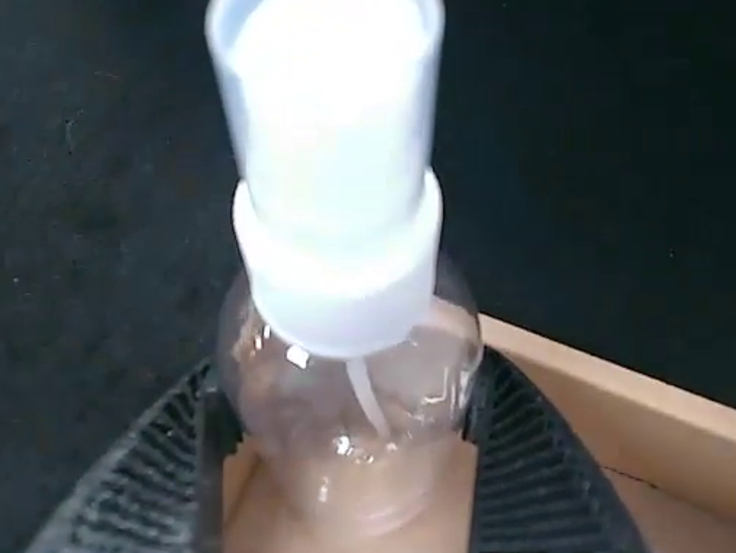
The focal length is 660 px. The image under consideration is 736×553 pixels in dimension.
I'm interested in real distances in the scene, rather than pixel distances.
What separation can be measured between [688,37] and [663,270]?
0.095m

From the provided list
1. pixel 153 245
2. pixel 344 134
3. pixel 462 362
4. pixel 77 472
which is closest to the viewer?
pixel 344 134

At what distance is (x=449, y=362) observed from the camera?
113mm

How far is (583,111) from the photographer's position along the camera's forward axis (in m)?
0.231

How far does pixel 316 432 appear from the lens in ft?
0.370

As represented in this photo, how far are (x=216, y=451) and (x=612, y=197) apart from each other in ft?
0.523

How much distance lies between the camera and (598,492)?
0.094m

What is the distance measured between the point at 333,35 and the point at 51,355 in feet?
0.567

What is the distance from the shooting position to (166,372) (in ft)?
0.655

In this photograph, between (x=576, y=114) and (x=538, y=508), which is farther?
(x=576, y=114)

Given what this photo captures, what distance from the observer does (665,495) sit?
0.176 m

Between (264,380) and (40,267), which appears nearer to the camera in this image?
(264,380)

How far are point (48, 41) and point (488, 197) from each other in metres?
0.180

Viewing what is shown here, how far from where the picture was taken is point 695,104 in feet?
0.755

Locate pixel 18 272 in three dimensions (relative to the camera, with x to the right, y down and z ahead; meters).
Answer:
(-0.115, -0.001, 0.216)

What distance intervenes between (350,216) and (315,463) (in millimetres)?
62

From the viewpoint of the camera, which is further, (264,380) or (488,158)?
(488,158)

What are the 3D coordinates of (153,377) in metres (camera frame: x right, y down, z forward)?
(-0.065, 0.030, 0.199)

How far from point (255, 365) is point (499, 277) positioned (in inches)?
4.57

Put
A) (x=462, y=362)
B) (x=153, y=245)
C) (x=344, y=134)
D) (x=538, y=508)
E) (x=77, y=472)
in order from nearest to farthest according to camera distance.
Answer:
(x=344, y=134) → (x=538, y=508) → (x=462, y=362) → (x=77, y=472) → (x=153, y=245)

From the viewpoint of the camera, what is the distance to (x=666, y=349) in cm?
19.5

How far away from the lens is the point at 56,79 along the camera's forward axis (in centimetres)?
24.9

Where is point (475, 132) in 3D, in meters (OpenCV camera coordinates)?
(0.037, -0.050, 0.230)
